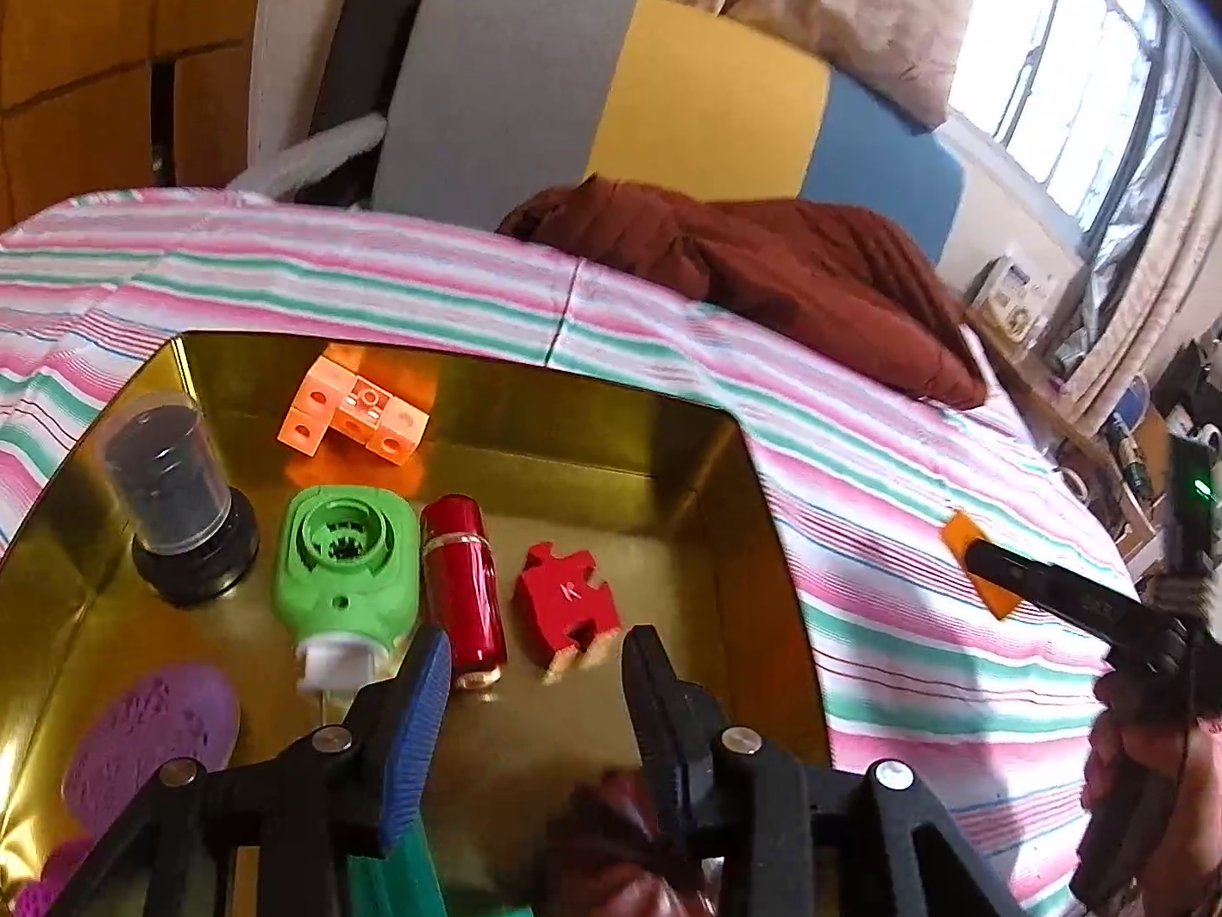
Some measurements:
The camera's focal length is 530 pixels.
Input: Scanning this photo from top to bottom, which do you reach first, the orange cubes or the purple disc?
Output: the orange cubes
Input: In a list sorted by increasing x-coordinate, would an object exactly at the image centre come before or after the orange cubes?
Output: after
Input: To push the orange cubes toward the red block at column 565, row 599, which side of the orange cubes does my hand go on, left or right, from the camera's view?
Output: left
Input: To stretch a string straight from the camera to one object, which needs the longer string, the orange cubes or the purple disc?
Output: the orange cubes
Input: If the red tube tows the purple disc behind it, which way is the pair heading in the image, left or right?
Output: right
Input: If the picture were rotated 90 degrees clockwise, would the purple disc appear below or above the red tube?
Output: above
